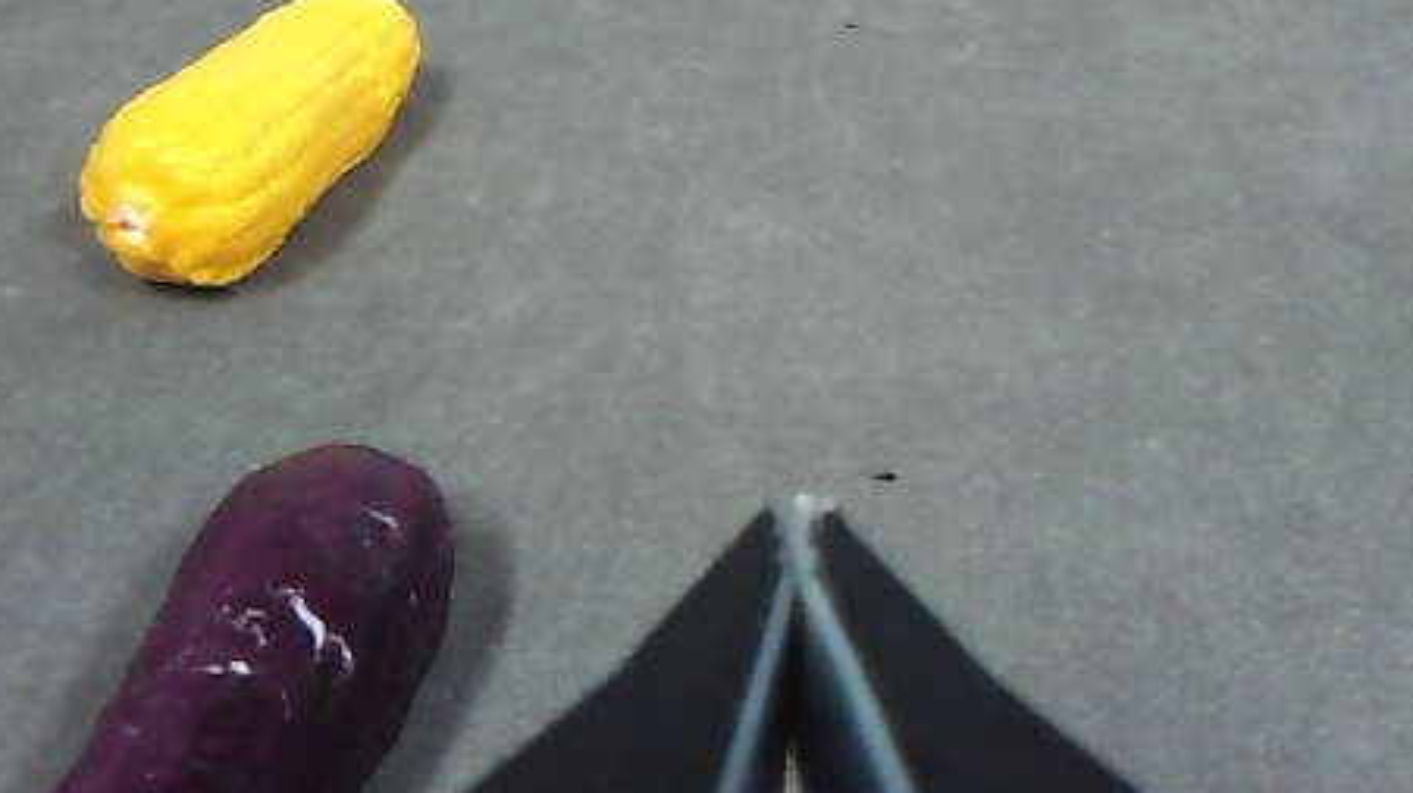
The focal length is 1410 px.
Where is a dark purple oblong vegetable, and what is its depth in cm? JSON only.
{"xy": [292, 640], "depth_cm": 21.2}
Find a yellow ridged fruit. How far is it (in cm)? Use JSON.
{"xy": [202, 177], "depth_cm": 32.5}
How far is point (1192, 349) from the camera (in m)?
0.37
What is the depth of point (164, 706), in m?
0.20
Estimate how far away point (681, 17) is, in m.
0.51
